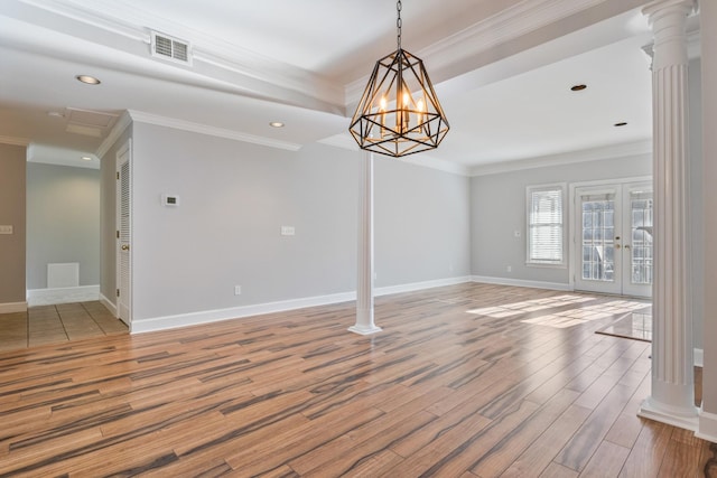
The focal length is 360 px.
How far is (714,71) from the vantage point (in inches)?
80.6

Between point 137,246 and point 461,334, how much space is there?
3996mm

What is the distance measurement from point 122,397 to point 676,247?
381cm

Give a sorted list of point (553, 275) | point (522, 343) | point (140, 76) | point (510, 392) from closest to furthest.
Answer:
point (510, 392)
point (140, 76)
point (522, 343)
point (553, 275)

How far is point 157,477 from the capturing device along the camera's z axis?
174 centimetres

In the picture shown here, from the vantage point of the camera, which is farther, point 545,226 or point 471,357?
point 545,226

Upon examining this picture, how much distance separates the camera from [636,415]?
7.63 feet

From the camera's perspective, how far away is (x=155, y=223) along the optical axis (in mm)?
4477

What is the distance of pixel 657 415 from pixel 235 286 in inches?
183

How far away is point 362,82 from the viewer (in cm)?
401

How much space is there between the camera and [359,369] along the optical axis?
3133 mm

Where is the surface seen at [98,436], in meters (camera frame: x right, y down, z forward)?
(-1.51, 1.14, 2.10)

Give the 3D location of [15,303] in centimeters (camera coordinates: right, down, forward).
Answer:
(-525, 99, 554)

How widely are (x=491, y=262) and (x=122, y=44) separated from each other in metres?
8.16

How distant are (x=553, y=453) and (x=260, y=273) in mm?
4347

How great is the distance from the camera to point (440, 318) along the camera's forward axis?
200 inches

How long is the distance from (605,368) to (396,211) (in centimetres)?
472

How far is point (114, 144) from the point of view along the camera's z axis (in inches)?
207

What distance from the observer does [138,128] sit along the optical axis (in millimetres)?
4332

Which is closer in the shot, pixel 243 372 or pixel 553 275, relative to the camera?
pixel 243 372

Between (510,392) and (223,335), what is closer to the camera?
(510,392)

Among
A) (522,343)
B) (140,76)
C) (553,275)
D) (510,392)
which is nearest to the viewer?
(510,392)

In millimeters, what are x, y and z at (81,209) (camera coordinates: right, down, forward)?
(-5624, -591, 7348)
